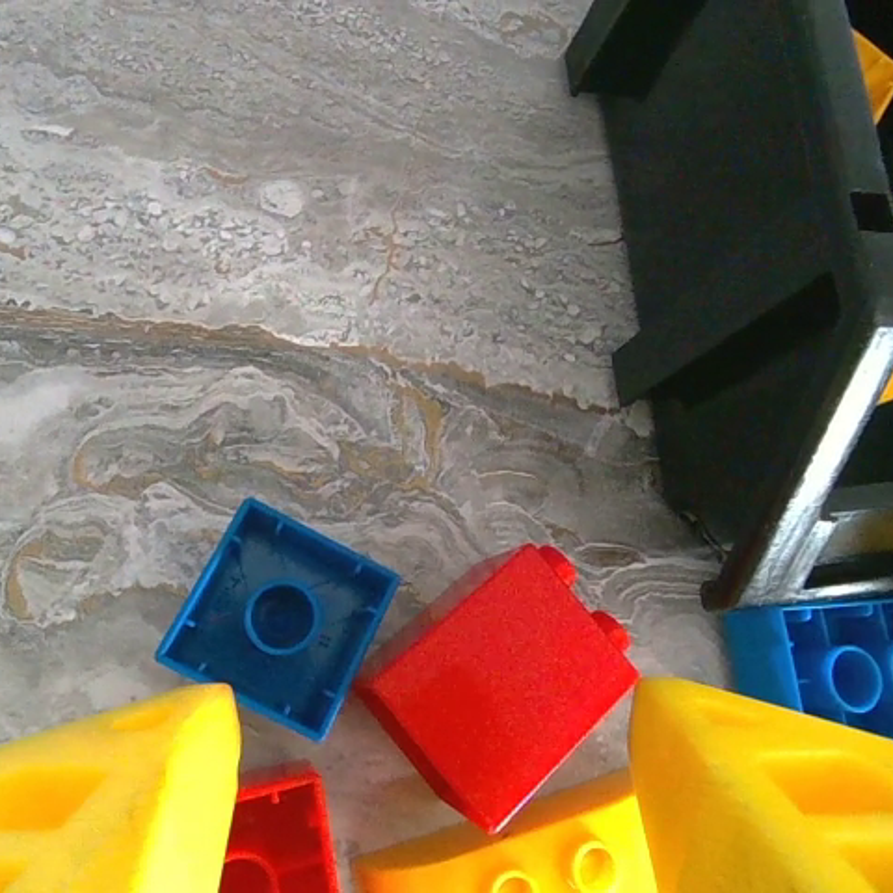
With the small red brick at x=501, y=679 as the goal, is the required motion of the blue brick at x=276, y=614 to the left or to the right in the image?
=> right
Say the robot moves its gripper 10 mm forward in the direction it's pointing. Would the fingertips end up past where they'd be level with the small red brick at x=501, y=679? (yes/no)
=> No
